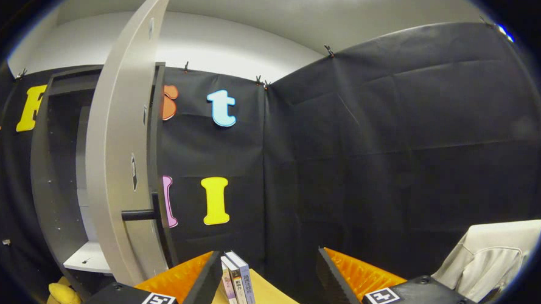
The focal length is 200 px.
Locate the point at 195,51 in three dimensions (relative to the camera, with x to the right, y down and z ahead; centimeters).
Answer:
(-49.5, -77.6, 109.3)

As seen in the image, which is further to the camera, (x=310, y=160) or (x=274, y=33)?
(x=274, y=33)

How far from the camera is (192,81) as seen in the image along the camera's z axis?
1.013 m

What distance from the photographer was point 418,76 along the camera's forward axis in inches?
21.25

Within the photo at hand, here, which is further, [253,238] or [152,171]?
[253,238]

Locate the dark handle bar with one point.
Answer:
[143,214]

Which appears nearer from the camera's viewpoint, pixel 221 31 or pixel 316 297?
pixel 316 297

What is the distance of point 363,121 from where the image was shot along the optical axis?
2.425ft

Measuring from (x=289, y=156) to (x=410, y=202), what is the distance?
0.677 m

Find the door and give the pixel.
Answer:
(122, 148)

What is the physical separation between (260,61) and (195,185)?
118.1 centimetres

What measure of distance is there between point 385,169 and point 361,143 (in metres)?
0.159

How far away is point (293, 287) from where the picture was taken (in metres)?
0.913

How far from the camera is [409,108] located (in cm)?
58.5

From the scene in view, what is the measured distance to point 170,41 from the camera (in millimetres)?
985

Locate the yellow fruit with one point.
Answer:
(62, 295)

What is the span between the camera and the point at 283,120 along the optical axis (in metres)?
1.130

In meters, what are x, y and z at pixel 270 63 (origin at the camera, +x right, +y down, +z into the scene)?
(0.003, -0.852, 1.505)

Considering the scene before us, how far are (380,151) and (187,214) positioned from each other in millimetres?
953

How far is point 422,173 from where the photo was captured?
1.755 ft
